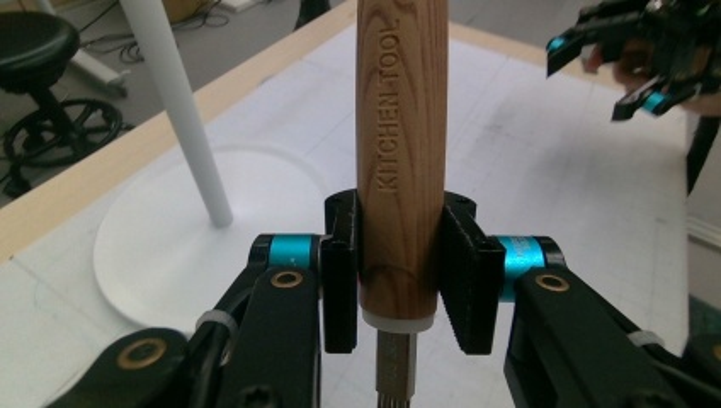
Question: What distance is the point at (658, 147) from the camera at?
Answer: 44.8 centimeters or so.

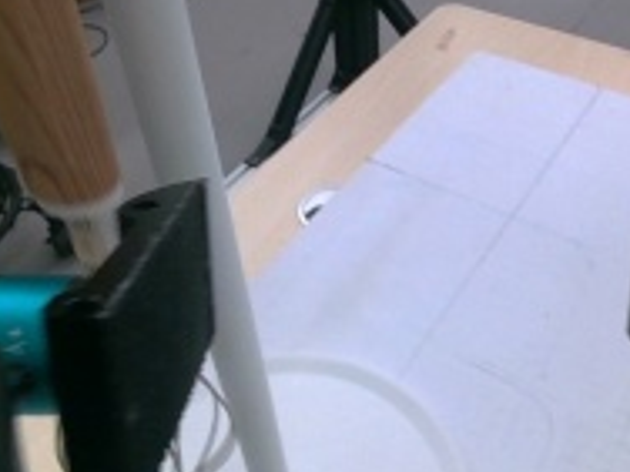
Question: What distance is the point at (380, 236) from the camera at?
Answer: 55.3 centimeters or so.

